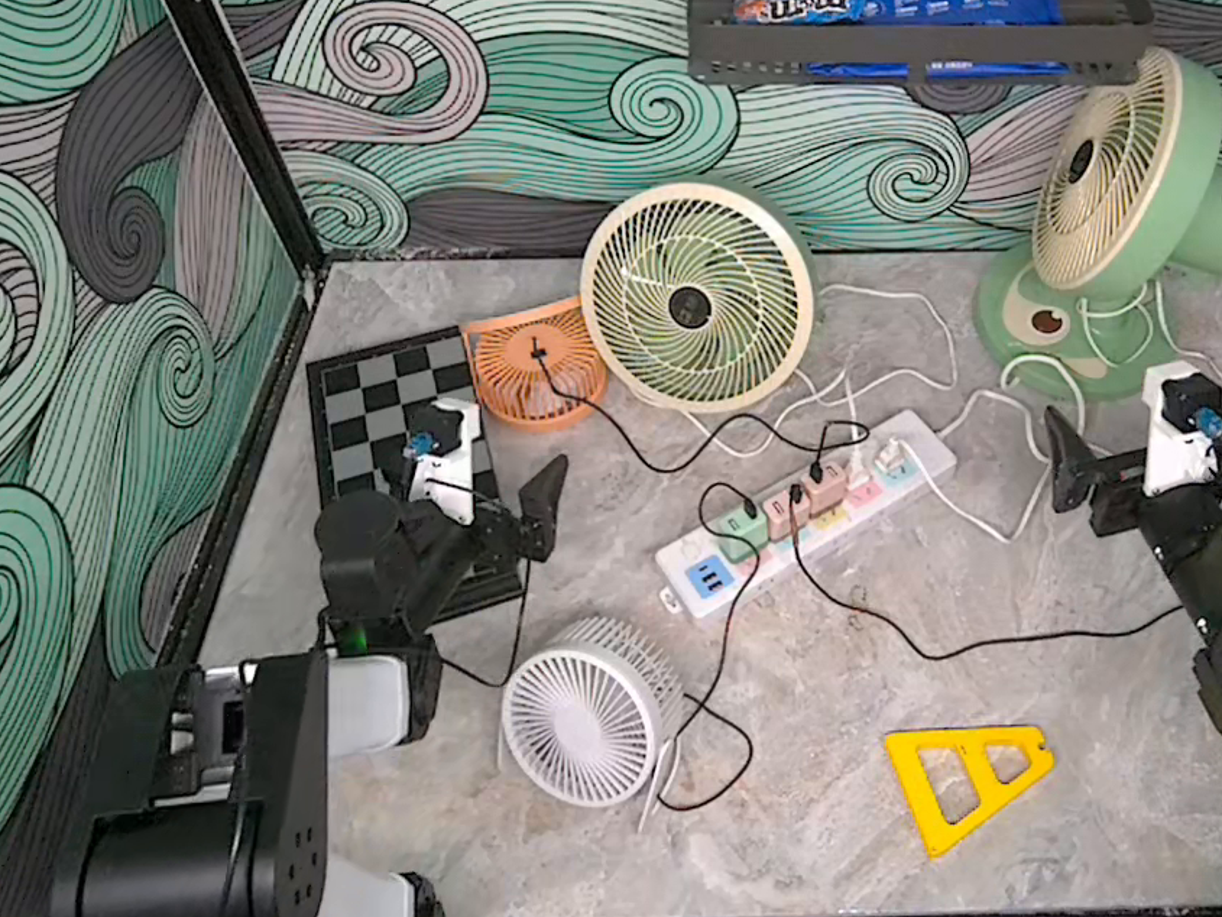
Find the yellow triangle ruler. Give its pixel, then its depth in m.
(992, 796), 0.835 m
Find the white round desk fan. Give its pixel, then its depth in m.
(586, 722), 0.787 m
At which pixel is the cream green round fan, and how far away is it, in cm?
(699, 298), 100.3 cm
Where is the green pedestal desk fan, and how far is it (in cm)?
(1134, 182), 88.5 cm
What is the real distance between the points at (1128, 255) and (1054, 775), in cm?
43.5
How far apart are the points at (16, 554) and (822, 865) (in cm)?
65.7
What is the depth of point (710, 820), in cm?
83.5
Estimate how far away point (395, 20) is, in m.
1.045
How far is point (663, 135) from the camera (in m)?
1.157
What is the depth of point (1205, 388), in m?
0.700
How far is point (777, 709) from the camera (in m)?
0.891
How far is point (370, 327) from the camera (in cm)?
116.9
